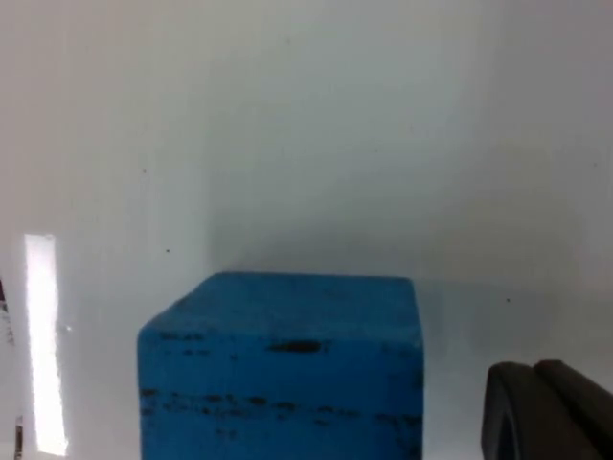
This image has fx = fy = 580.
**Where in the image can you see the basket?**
No basket in view, so I can't say.

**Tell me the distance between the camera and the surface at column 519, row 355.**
~14.4 centimeters

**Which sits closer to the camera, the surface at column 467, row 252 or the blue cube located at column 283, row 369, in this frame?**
the blue cube located at column 283, row 369

